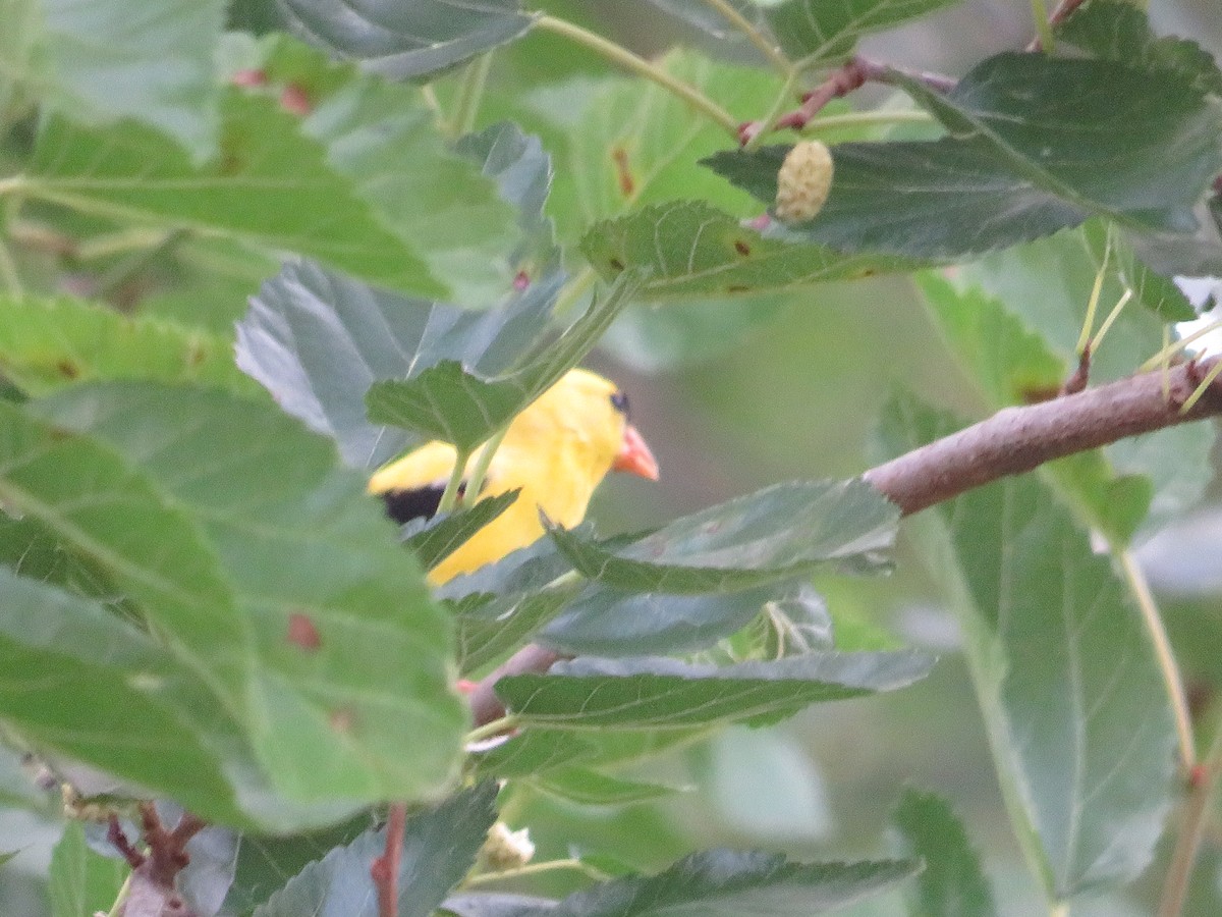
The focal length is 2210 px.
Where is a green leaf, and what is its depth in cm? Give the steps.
Location: (1052, 673)
Edges: (946, 417), (1129, 879)
Size in the image = √((1129 − 946)² + (879 − 417)²) = 497 px
Physical size ≈ 11.9 cm
Distance = focal length × physical size / size in the image = 2210 × 11.9 / 497 = 52.9 cm
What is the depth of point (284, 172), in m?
0.335
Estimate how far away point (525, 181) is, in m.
0.434
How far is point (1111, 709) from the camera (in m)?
0.532
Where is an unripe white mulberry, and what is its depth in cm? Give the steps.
Location: (802, 181)
Edges: (789, 221), (818, 141)
Size in the image = √((818 − 789)² + (221 − 141)²) = 85 px
Physical size ≈ 1.6 cm
Distance = focal length × physical size / size in the image = 2210 × 1.6 / 85 = 41.6 cm
